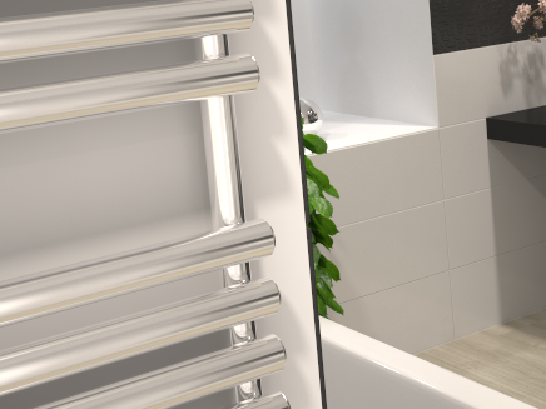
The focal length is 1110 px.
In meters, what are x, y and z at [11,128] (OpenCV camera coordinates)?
(-0.13, -0.04, 0.56)

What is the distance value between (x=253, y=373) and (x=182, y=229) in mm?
94

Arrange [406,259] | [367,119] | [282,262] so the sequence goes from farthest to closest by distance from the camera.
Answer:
1. [367,119]
2. [406,259]
3. [282,262]

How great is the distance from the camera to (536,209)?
14.8 ft

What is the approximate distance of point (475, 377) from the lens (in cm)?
403

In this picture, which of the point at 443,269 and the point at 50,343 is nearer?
the point at 50,343

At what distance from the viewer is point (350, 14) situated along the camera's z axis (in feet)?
14.9

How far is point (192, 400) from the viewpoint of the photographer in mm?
637

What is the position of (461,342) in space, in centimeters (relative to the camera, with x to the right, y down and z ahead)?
(73, 53, 437)

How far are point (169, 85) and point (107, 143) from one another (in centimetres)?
6

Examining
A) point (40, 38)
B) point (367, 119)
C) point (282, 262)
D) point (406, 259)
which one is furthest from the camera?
point (367, 119)

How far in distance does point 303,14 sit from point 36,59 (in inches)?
168

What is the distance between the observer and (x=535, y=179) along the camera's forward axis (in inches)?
177

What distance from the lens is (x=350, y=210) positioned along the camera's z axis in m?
4.03

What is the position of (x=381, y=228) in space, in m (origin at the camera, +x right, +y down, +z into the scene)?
(0.40, 0.09, 4.12)

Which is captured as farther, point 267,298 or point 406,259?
point 406,259

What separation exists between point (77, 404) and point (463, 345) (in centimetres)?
384

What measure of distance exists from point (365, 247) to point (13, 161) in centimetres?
352

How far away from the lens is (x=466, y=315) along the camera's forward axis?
440cm

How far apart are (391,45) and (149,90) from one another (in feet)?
12.6

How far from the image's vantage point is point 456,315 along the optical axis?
4370 millimetres

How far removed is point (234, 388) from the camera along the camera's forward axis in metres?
0.67
